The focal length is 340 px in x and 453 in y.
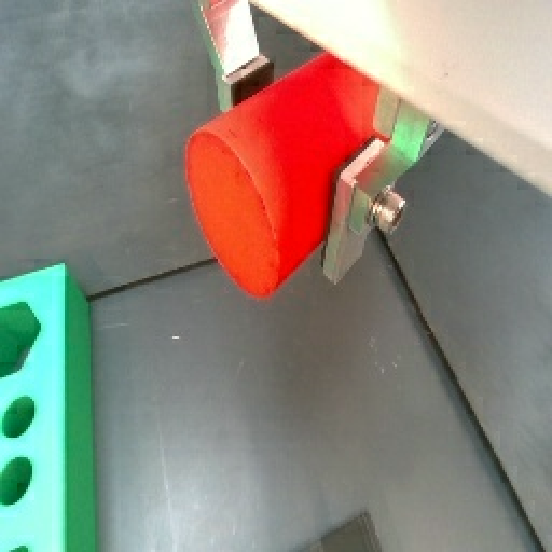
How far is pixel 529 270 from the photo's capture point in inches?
10.59

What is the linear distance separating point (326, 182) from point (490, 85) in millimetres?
64

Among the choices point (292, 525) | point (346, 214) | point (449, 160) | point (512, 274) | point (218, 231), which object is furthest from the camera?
point (449, 160)

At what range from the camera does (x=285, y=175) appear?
110mm

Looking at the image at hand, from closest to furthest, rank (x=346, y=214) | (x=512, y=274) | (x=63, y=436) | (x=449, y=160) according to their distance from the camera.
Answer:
(x=346, y=214) → (x=63, y=436) → (x=512, y=274) → (x=449, y=160)

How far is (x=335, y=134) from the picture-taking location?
0.121 m

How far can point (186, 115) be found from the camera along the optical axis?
1.016 feet

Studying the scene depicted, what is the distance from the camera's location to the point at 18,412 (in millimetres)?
238

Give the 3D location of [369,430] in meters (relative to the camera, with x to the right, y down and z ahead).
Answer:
(0.083, 0.095, 0.279)

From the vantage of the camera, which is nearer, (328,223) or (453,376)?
(328,223)

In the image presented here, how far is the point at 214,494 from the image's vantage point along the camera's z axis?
25.6 cm

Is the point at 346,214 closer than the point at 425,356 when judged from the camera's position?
Yes

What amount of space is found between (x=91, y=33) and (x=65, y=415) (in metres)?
0.232

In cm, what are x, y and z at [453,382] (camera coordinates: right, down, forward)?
(16.4, 7.0, 29.9)

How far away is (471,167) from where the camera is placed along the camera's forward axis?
311mm

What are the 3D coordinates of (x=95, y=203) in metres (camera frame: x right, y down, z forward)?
(-0.158, -0.051, 0.305)

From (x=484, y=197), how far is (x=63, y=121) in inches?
14.67

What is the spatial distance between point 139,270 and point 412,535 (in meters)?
0.286

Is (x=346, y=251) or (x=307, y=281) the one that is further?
(x=307, y=281)

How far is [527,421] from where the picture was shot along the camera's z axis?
0.254 metres

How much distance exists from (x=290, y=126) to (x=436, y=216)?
260 mm

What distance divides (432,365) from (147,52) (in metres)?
0.329

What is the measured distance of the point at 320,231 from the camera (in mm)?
123
